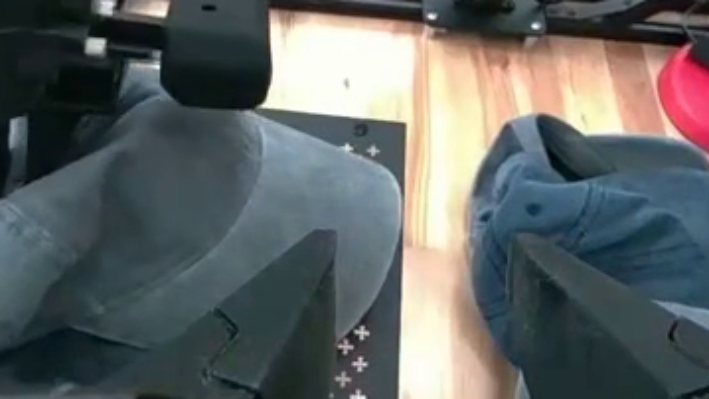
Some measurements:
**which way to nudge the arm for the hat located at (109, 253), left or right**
left

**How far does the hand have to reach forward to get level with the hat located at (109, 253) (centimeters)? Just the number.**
13.4

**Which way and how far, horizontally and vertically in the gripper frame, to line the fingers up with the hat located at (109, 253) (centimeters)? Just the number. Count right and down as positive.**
[-11.6, 6.9]

